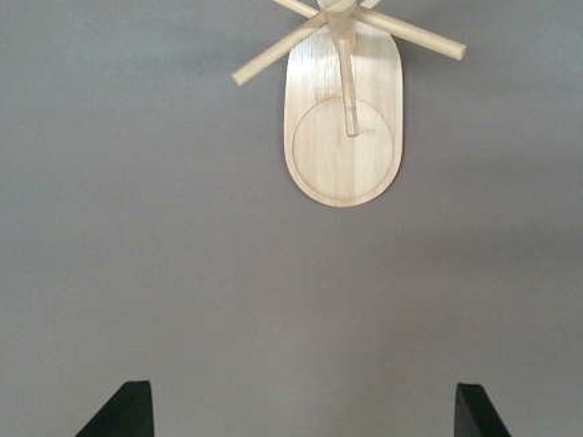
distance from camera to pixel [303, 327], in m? About 0.669 m.
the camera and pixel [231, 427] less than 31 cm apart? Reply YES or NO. NO.
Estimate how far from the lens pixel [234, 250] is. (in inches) About 25.8 in.
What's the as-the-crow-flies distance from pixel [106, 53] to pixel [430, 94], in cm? About 38.1 cm.
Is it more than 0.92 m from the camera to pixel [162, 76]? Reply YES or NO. NO.
